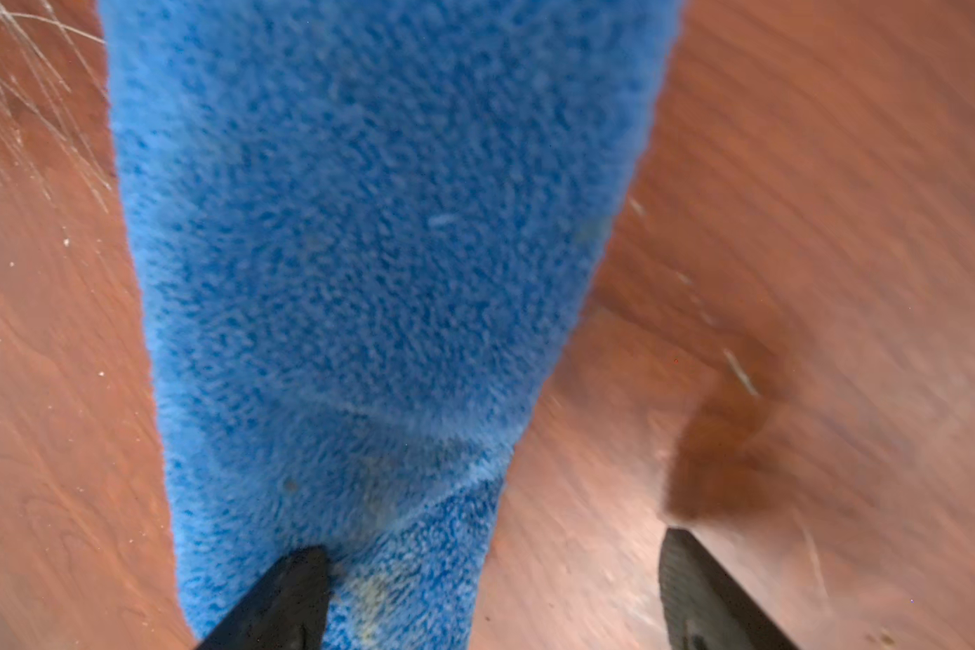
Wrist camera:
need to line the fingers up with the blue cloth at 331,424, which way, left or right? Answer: left
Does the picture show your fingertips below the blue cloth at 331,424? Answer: yes
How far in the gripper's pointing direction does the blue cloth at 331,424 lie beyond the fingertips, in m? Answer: 0.015
